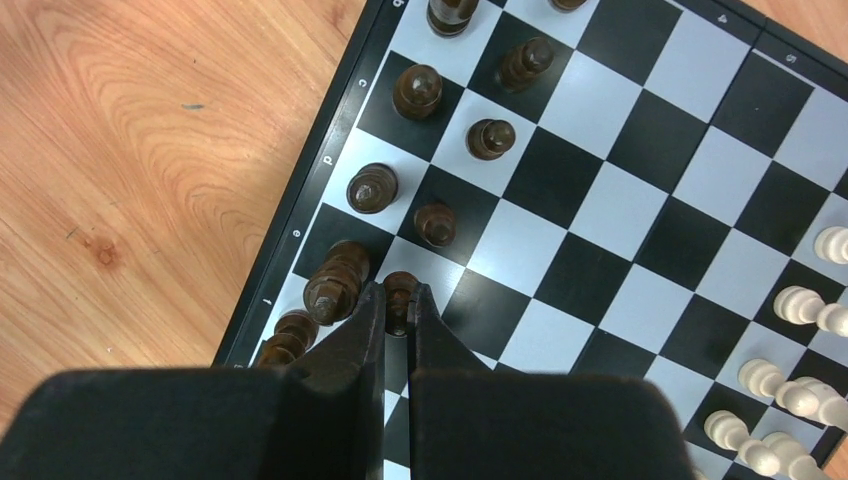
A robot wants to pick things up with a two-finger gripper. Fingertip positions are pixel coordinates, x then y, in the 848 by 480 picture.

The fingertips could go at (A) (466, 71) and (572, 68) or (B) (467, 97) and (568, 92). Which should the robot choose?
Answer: A

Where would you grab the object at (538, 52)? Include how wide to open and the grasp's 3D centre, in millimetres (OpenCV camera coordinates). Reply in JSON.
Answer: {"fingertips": [[519, 104], [523, 34]], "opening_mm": 25, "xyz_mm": [37, -62, 158]}

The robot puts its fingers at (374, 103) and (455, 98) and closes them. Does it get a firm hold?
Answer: Yes

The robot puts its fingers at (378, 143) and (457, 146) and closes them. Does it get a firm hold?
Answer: No

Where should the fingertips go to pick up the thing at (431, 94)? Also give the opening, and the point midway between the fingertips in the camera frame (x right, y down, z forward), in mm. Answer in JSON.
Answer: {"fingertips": [[366, 81], [460, 116]], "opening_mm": 36, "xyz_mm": [-2, -50, 155]}

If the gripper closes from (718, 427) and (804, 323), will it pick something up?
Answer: No

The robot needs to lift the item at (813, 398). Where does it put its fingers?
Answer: [[739, 396], [784, 354]]

